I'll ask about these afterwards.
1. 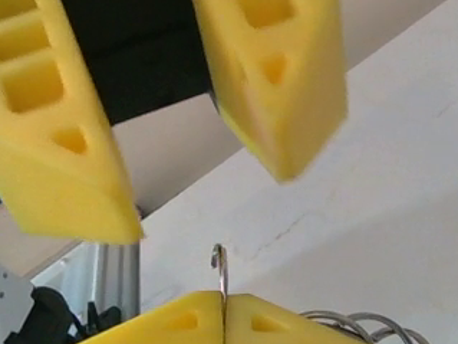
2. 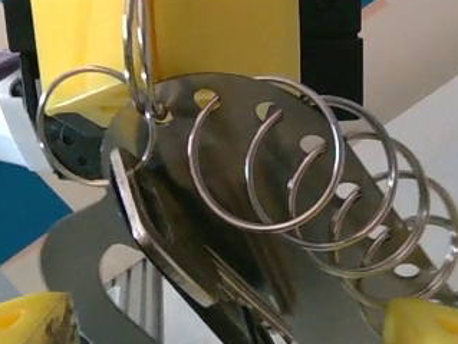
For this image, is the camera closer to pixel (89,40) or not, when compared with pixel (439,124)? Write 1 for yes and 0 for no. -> 1
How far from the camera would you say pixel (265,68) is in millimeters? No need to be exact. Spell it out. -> ninety-four millimetres
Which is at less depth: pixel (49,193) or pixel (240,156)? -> pixel (240,156)
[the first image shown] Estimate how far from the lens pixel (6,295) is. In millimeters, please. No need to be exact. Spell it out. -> five hundred forty-four millimetres
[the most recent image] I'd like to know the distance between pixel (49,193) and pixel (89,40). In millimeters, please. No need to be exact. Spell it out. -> seven hundred sixty-four millimetres
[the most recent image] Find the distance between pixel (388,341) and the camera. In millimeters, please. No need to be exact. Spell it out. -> ninety-nine millimetres
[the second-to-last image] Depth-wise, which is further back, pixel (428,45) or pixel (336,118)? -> pixel (428,45)
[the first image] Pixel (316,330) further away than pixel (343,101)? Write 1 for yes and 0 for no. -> 0
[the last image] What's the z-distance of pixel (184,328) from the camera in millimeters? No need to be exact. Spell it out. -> six hundred eighty-nine millimetres
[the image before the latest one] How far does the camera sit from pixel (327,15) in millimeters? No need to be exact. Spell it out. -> one hundred six millimetres
